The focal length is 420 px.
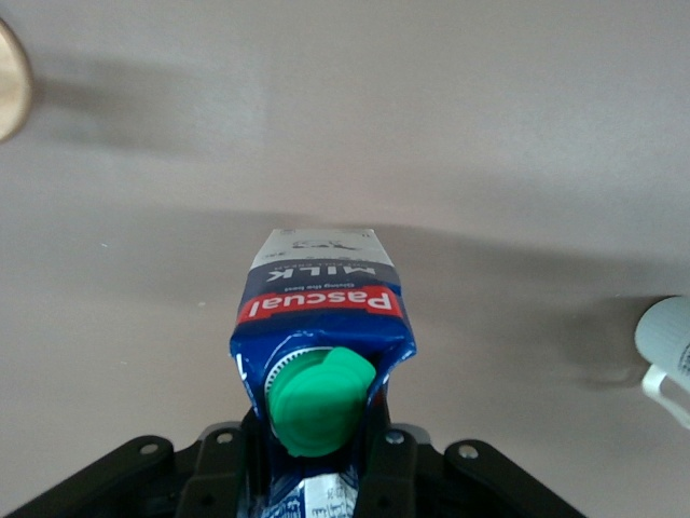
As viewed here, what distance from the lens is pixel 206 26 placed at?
0.357 meters

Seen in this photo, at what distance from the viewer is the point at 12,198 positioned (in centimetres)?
39.8

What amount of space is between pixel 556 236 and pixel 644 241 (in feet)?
0.284

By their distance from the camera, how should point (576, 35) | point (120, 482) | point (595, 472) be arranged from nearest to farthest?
1. point (120, 482)
2. point (576, 35)
3. point (595, 472)

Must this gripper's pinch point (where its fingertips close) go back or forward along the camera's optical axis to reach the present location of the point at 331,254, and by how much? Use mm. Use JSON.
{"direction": "forward", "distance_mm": 40}

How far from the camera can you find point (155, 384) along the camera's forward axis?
1.480 ft

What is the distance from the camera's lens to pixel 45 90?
0.372 meters

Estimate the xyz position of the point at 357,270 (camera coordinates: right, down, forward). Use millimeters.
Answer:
(4, 3, 181)

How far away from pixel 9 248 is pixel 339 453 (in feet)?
1.447

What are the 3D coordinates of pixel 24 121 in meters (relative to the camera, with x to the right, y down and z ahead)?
(-0.296, -0.130, 0.379)

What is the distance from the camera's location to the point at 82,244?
1.344ft

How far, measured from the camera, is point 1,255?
41.3 cm

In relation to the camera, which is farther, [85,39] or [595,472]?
[595,472]

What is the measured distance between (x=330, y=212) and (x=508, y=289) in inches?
7.64

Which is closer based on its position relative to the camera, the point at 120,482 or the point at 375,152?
the point at 120,482

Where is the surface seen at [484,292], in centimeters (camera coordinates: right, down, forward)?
(13.7, 3.0, 42.0)

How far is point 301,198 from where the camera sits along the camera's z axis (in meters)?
0.396

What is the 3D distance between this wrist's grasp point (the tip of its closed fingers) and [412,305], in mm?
271

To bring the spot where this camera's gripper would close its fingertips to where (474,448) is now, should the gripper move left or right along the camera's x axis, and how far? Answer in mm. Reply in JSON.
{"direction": "right", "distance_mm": 43}

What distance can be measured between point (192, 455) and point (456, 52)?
14.52 inches

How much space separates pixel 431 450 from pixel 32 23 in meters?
0.460

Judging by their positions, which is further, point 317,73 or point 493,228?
point 493,228

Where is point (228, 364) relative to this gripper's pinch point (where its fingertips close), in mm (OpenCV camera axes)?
(-118, 45, 279)

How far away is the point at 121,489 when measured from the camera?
3.80 inches

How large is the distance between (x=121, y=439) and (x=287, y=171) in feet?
1.177

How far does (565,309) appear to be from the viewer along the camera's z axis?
42.4cm

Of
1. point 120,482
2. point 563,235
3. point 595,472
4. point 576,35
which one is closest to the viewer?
point 120,482
